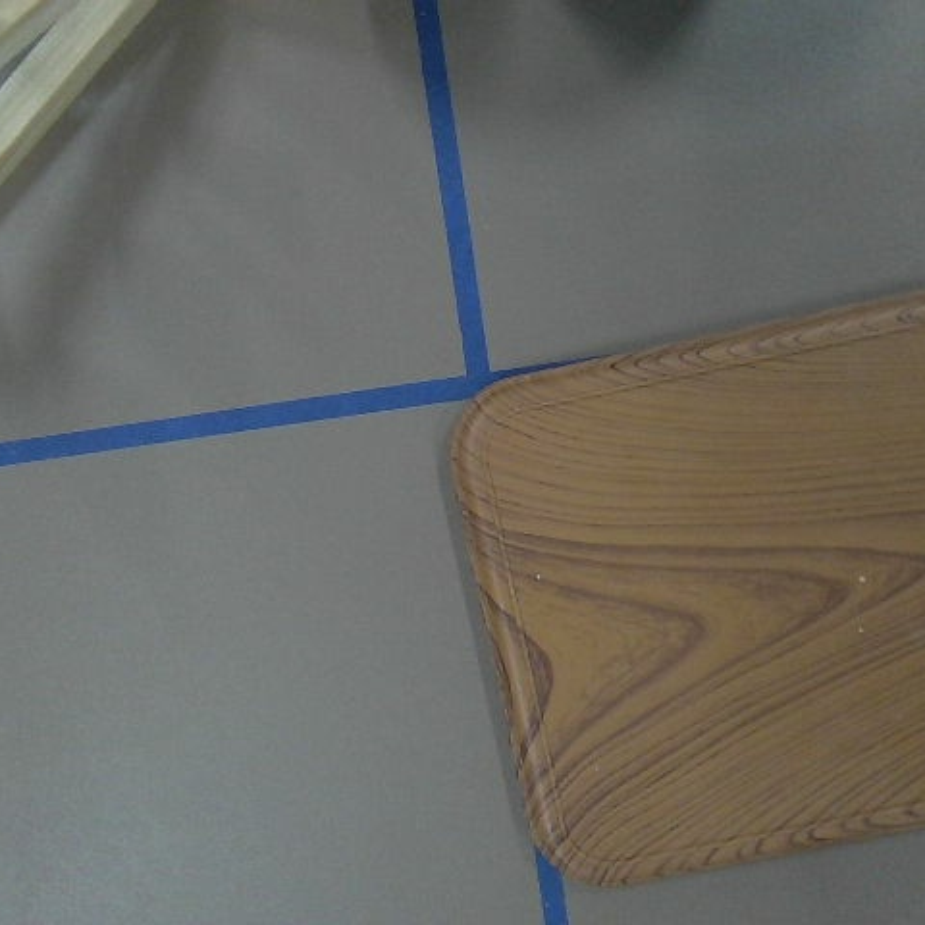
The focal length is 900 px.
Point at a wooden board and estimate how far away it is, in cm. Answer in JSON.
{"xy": [744, 538], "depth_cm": 36.6}
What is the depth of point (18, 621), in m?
0.394
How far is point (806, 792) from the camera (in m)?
0.369
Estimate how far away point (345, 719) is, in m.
0.389
